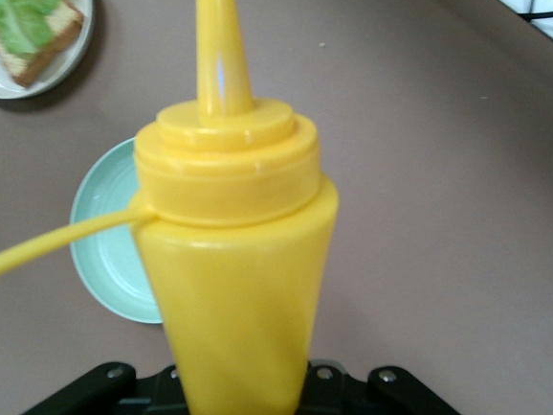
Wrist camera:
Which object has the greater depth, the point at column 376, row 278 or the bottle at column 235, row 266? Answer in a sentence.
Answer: The farther one is the point at column 376, row 278.
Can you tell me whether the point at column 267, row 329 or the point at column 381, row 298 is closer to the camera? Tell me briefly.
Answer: The point at column 267, row 329, I think.
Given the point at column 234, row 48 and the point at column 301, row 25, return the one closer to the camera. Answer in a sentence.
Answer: The point at column 234, row 48 is in front.
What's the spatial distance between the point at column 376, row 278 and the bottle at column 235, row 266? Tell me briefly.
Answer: Estimated: 32.7 centimeters.
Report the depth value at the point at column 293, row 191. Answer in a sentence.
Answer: It's about 7.0 centimeters away.
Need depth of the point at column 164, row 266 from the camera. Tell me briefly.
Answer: Estimated at 6.5 centimeters.
